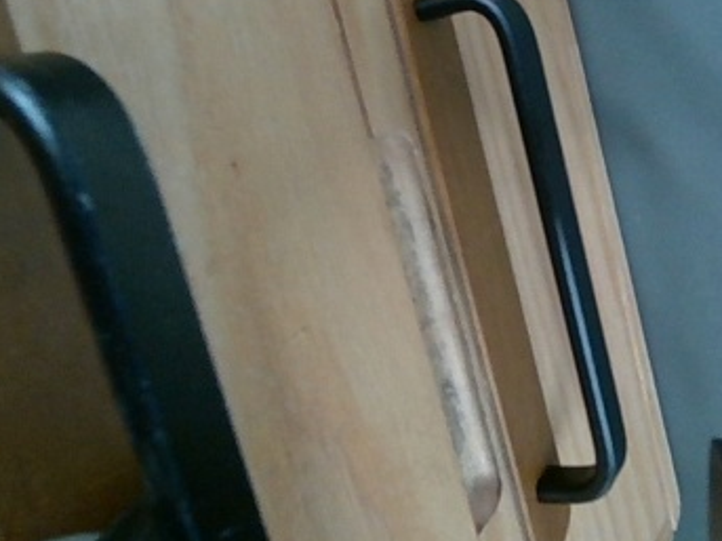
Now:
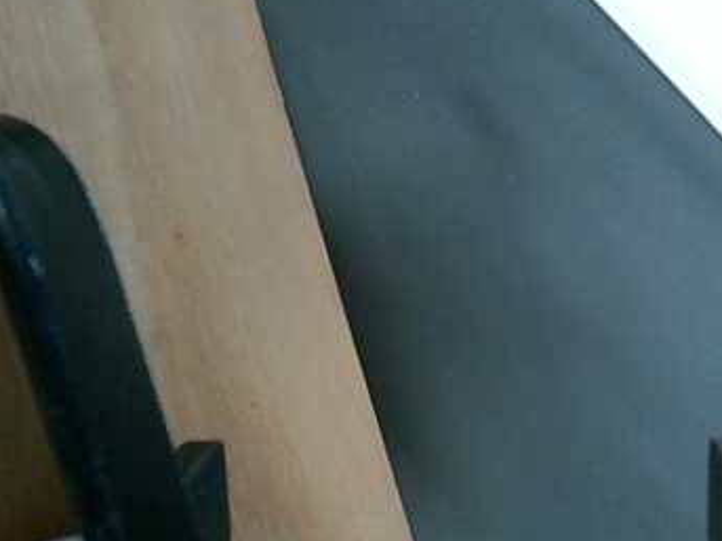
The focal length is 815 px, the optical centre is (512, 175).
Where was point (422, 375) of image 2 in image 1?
[701, 280]
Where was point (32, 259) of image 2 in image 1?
on the gripper
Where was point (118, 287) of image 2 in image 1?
on the gripper
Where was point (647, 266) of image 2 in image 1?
out of view
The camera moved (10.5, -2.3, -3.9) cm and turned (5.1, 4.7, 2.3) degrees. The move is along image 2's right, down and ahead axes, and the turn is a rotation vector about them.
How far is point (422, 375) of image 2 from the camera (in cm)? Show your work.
In image 1: (701, 280)
Lens distortion: small
Corrected for the turn = (701, 280) rotated by (-5.1, -4.7, -2.3) degrees = (639, 346)
Parallax in x = 639 - 422 = 217 px
Pixels from centre = 639 - 512 = 127 px
Depth = (focal length · move right - pixels from centre · move ahead) / parallax = (815 · 10.5 - 127 · (-3.9)) / 217 = (8557.5 - (-495.3)) / 217 = 9052.8 / 217 = 41.7 cm
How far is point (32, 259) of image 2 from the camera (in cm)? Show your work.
In image 1: it moves with the camera, so can't triangulate
Depth ≈ 9.4 cm
